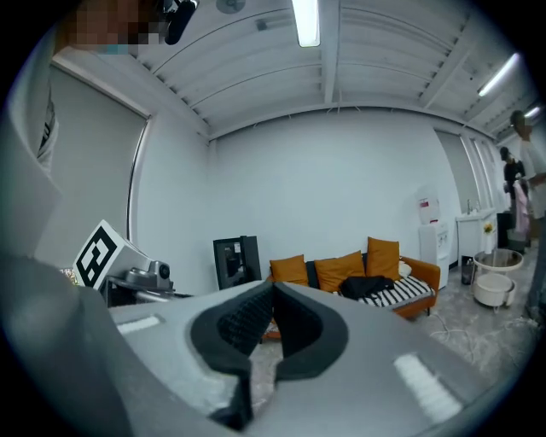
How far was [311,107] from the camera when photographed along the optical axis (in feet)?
4.711

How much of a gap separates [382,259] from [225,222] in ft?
6.580

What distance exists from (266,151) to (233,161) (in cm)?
53.8

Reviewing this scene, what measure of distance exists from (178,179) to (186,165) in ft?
0.882

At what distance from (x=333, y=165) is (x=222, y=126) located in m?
1.778

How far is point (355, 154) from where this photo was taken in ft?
4.685

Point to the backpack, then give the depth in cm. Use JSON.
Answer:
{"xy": [369, 287], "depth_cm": 88.3}

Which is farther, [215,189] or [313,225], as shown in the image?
[215,189]

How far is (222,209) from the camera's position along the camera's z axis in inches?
71.05

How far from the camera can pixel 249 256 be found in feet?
4.467

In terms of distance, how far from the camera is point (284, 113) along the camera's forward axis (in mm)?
1561

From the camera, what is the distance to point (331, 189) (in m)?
1.477

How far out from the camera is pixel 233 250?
1.275 meters

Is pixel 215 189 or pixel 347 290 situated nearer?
pixel 347 290

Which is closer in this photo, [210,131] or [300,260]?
[300,260]

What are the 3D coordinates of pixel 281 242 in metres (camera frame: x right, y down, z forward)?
(0.087, 0.301, 1.567)

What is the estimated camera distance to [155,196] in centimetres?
101.5

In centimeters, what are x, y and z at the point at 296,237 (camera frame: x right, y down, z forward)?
(26.0, 23.4, 153.2)
